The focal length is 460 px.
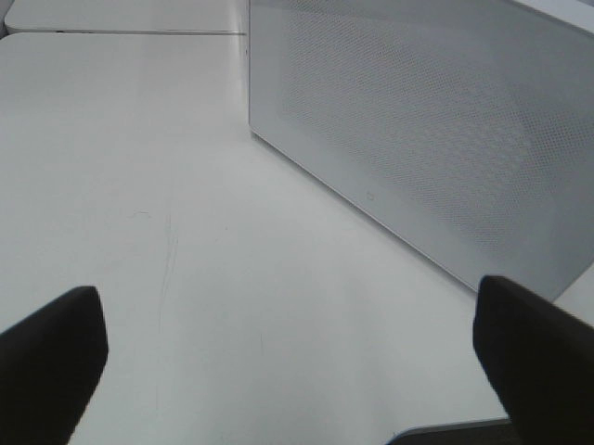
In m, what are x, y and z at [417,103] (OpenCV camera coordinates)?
(0.095, -0.077, 0.358)

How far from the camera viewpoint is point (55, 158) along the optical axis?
517 mm

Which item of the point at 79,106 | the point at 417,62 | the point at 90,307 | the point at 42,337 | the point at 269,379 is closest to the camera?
the point at 42,337

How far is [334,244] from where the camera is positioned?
0.464 m

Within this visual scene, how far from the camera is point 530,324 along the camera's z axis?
9.8cm

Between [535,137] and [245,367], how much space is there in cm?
27.6

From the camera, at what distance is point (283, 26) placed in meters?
0.423

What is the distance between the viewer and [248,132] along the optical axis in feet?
1.866

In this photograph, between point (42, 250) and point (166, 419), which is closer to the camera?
point (166, 419)

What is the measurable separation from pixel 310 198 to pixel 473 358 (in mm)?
221

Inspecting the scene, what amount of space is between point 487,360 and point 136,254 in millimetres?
381

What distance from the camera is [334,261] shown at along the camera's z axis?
0.450 metres

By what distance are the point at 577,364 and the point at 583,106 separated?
0.239 m

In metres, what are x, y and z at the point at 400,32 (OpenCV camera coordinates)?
(0.077, -0.124, 0.337)

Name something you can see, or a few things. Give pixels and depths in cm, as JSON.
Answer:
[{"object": "door", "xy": [427, 139], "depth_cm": 36.9}]

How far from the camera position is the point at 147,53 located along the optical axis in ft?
2.191

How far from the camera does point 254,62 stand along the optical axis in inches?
18.98

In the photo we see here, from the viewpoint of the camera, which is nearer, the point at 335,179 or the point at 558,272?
the point at 558,272
